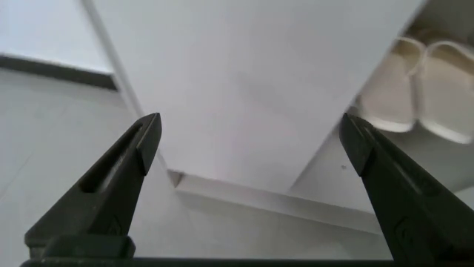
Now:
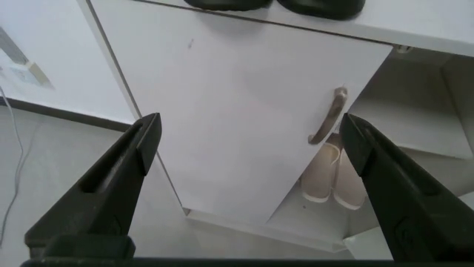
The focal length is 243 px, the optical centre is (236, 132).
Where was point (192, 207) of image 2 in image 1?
[185, 170]
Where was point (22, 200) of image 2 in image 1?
out of view
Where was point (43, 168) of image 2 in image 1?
out of view
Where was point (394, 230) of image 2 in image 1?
on the gripper
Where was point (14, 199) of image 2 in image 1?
out of view
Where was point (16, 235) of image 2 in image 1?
out of view
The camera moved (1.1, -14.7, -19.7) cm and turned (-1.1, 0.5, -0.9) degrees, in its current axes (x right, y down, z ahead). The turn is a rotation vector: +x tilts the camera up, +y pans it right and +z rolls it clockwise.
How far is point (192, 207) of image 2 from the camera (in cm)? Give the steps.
Same point in image 1: (185, 170)
Lens distortion: small
With the camera's turn undone = (185, 170) rotated by (1.1, -0.5, 0.9) degrees = (182, 164)
Disparity in y = 164 - 207 = -43 px
Pixels from centre = 164 - 132 = 32 px
Depth = (focal length · move down - pixels from centre · move ahead) / disparity = (243 · (-14.7) - 32 · (-19.7)) / (-43) = (-3572.1 - (-630.4)) / (-43) = -2941.7 / (-43) = 68.4 cm
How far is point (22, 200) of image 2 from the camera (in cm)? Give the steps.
Same point in image 1: out of view, so can't triangulate
Depth ≈ 76.2 cm
